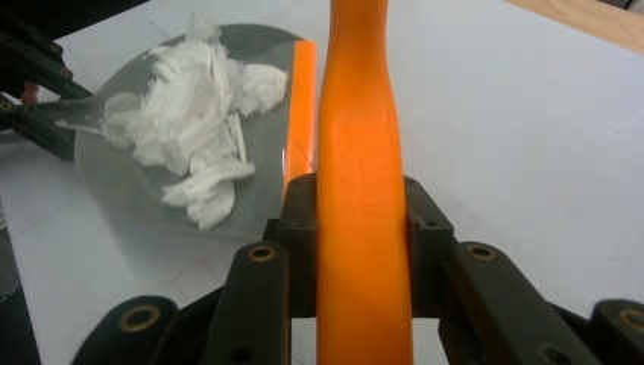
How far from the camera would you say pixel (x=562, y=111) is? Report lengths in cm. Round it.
The camera is 26 cm from pixel (x=562, y=111).

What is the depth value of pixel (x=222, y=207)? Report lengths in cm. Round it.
Pixel (x=222, y=207) sits about 23 cm away.

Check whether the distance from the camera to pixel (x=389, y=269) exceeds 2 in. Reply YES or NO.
YES

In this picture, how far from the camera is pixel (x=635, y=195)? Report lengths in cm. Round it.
It's roughly 22 cm from the lens.

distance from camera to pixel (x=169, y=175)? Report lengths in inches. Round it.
It's about 9 in away.

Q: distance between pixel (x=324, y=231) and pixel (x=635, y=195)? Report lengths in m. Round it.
~0.25 m

